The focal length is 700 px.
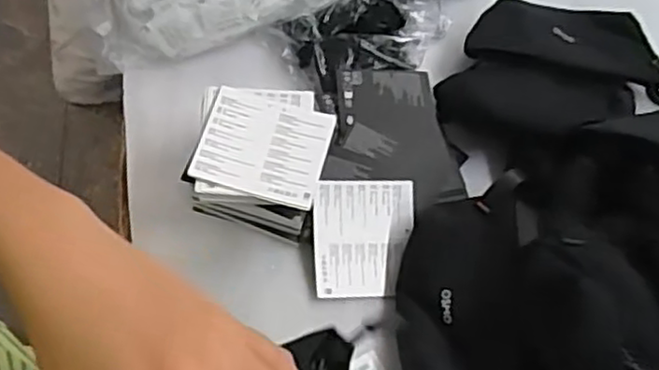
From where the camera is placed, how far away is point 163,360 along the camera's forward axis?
0.258 metres

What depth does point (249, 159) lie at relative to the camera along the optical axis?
0.554m

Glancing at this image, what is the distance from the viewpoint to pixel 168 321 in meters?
0.271

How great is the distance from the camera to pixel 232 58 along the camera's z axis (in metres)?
0.697

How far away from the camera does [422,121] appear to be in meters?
0.656

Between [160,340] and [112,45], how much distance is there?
473mm

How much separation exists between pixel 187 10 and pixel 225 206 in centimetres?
20.5

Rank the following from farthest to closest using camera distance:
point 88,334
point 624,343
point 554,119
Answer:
point 554,119 > point 624,343 > point 88,334

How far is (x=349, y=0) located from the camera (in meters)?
0.700

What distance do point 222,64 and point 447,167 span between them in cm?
24.4

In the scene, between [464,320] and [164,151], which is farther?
[164,151]

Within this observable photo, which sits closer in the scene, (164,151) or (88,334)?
(88,334)

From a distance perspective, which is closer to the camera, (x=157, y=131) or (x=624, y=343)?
(x=624, y=343)

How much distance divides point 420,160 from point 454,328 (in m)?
0.155

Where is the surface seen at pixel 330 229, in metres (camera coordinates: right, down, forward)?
(0.000, 0.038, 0.607)

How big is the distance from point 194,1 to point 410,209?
0.287 m

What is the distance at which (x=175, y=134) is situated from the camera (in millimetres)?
652

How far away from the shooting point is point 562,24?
747 mm

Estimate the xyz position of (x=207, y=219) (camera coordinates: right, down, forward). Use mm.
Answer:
(-109, 30, 615)

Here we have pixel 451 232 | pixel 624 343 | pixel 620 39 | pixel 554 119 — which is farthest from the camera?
pixel 620 39

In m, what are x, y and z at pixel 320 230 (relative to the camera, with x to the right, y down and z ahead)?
(-0.009, 0.039, 0.607)

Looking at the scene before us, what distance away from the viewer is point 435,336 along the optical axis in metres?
0.563

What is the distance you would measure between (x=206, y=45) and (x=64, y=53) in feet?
2.756
